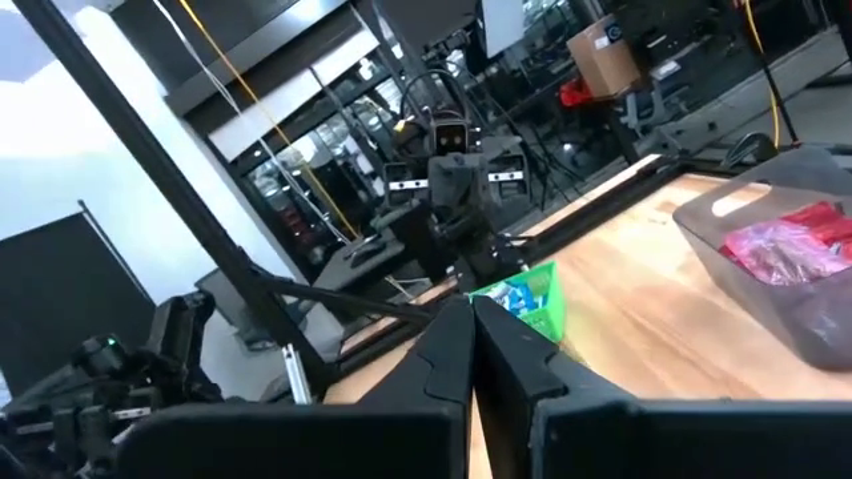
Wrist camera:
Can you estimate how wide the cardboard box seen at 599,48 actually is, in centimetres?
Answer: 28.4
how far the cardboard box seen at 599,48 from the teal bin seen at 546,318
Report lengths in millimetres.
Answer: 2156
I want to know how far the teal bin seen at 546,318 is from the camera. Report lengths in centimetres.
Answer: 49.3
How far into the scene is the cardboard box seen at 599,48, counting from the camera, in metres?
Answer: 2.215
